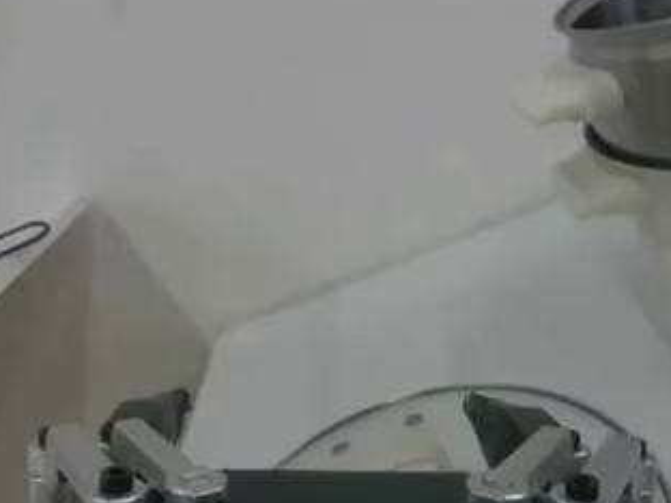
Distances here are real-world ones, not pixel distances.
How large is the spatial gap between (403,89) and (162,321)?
373mm

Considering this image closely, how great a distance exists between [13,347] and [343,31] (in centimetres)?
52.7

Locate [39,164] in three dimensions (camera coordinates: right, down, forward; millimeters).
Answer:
(-321, -94, 749)

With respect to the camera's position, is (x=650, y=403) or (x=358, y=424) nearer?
(x=650, y=403)

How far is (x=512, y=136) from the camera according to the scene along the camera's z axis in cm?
71.8

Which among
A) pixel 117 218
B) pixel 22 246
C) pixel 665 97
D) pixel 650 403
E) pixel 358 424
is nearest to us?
pixel 665 97

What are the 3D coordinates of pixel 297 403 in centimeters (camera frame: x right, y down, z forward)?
(-3.3, 12.9, 60.6)

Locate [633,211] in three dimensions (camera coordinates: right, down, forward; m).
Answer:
(0.169, -0.023, 0.411)

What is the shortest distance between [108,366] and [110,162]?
0.25m

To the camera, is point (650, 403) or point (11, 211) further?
point (11, 211)

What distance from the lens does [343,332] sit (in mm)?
682

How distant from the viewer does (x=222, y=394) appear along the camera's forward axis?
672 millimetres

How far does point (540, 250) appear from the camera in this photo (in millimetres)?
661

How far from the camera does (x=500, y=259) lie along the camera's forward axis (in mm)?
678

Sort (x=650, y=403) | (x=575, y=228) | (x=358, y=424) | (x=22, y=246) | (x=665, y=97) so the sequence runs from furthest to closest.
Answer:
1. (x=575, y=228)
2. (x=22, y=246)
3. (x=358, y=424)
4. (x=650, y=403)
5. (x=665, y=97)

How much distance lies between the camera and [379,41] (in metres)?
0.69

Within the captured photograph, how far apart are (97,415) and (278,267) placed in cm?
29.9

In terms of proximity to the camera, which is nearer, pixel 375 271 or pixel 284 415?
pixel 284 415

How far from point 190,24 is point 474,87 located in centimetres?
28.9

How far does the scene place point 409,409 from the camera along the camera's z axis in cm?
53.3

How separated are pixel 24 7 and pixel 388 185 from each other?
0.41m

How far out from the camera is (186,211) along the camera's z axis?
0.76m

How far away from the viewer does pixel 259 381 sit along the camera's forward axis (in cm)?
66.5
